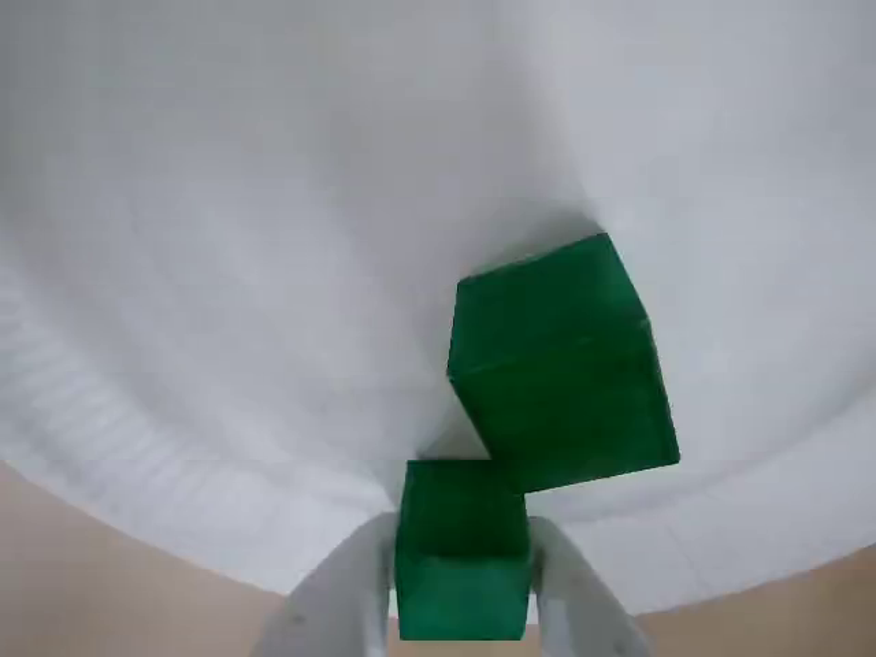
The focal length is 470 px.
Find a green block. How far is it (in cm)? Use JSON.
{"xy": [555, 368], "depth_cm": 6.4}
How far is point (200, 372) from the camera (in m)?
0.094
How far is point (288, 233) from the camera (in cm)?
7.6
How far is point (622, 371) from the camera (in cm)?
6.4
